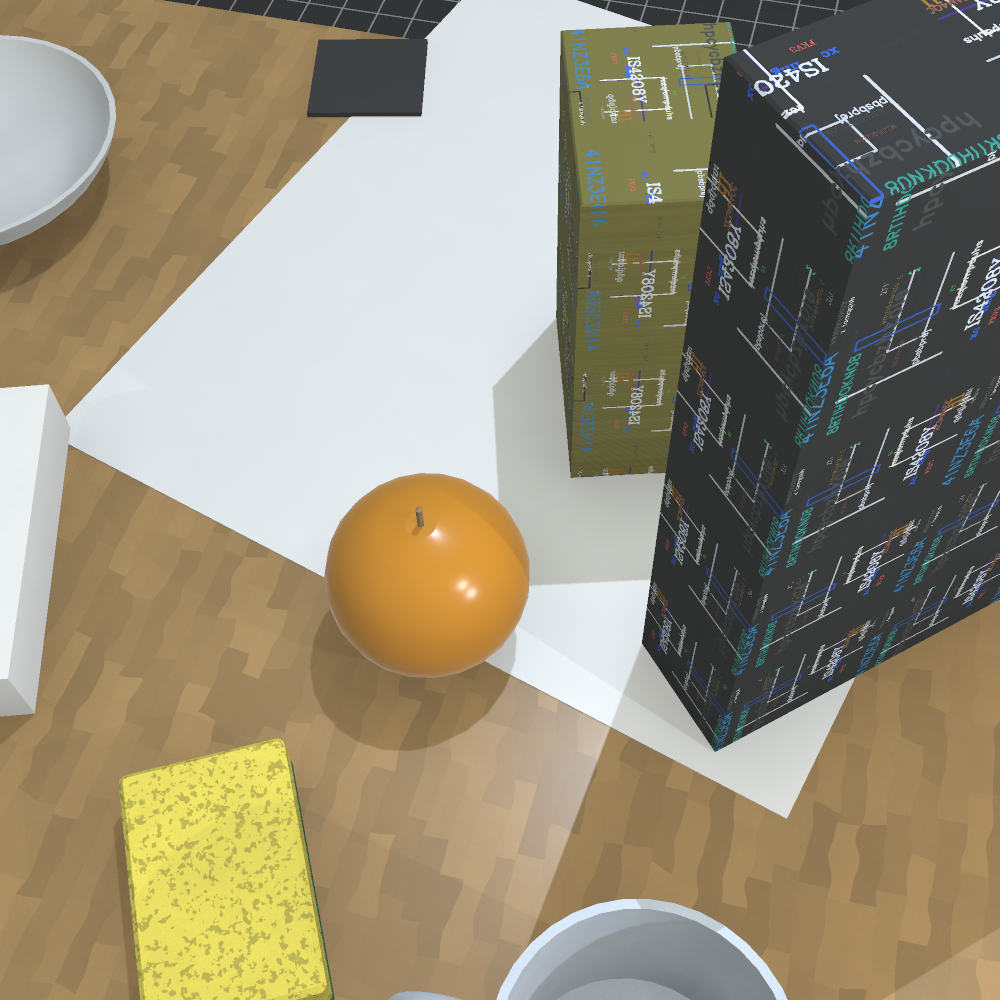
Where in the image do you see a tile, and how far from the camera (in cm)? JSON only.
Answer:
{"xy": [368, 78], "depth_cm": 73.8}

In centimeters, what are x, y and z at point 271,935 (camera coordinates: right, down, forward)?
(-7.9, 15.1, 45.6)

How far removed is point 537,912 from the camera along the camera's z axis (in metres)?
0.483

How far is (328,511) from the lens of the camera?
1.908ft

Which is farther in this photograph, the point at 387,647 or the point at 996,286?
the point at 387,647

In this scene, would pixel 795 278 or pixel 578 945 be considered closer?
pixel 795 278

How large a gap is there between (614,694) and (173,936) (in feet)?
0.623

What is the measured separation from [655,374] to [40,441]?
0.264m

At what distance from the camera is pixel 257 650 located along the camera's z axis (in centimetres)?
54.5

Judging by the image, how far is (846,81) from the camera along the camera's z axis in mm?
293

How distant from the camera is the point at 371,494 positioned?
20.04 inches

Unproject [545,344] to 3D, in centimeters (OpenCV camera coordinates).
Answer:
(2.2, -7.5, 63.2)

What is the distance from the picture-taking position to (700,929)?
0.397 meters

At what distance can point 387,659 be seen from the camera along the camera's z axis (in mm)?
498

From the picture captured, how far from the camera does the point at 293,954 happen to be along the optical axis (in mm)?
453

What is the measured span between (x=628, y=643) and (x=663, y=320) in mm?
134

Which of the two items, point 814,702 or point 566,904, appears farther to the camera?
point 814,702

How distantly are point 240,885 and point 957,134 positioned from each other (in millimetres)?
341
